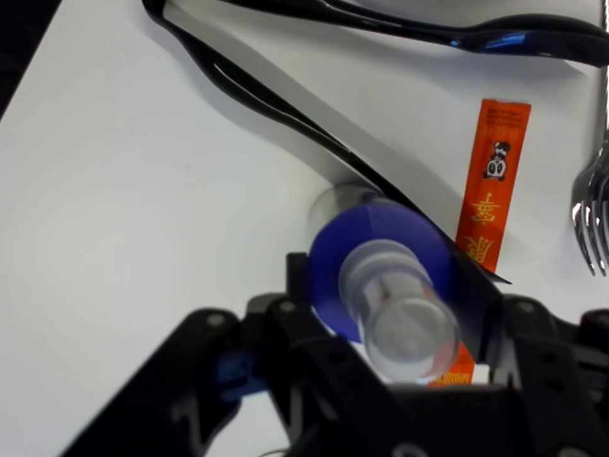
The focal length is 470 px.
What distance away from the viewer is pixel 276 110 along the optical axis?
0.941 ft

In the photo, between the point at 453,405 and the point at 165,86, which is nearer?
the point at 453,405

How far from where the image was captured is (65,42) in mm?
291

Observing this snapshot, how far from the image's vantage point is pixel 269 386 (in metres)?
0.122

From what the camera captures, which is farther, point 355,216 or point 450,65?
point 450,65

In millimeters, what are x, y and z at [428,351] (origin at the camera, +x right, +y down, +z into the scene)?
(32, 31, 119)

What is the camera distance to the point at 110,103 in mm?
296

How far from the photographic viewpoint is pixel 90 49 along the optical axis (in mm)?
291

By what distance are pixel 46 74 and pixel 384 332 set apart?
284 mm

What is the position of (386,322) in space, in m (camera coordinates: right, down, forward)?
(0.021, 0.024, 0.120)

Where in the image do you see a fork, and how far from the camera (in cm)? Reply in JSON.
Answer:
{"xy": [599, 190], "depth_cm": 28.8}

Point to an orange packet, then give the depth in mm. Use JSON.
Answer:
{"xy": [494, 172], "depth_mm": 297}

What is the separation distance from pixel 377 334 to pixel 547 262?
22.9 centimetres

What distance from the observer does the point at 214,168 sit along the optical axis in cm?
30.0

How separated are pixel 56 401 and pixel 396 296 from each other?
12.14 inches

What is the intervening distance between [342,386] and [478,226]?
24.1 cm

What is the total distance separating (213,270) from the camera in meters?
0.310

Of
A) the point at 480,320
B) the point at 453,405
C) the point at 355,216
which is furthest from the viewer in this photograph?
the point at 355,216

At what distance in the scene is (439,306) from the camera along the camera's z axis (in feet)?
0.398
